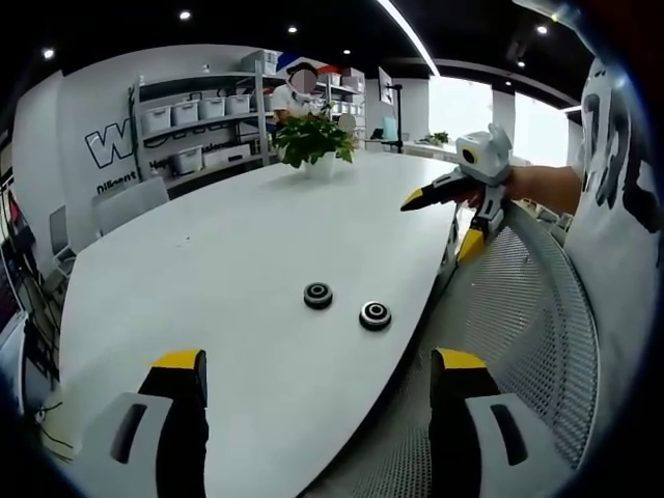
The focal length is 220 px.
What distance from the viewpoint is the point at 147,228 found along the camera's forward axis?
0.629 m

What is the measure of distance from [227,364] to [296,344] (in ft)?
0.315

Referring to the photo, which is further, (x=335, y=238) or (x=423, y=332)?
(x=335, y=238)

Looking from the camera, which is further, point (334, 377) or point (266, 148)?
point (266, 148)

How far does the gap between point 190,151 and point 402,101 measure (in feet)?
17.082

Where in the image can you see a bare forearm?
(545, 189)

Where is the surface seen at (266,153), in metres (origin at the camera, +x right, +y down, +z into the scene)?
(-0.767, -1.236, 2.456)

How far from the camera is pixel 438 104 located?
402.0cm

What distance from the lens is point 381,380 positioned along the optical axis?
21.9 cm

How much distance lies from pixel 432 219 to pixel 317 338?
47.6 cm

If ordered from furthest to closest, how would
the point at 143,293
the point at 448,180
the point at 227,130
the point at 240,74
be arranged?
the point at 227,130, the point at 240,74, the point at 143,293, the point at 448,180

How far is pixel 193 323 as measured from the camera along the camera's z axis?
0.289 metres

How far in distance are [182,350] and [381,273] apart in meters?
0.353

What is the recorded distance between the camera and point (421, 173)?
108.4cm

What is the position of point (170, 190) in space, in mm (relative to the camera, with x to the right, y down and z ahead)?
(-1854, -735, 2034)

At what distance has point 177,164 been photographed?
6.052 ft

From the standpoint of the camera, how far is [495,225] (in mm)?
230

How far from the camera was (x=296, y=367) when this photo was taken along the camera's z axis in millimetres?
238
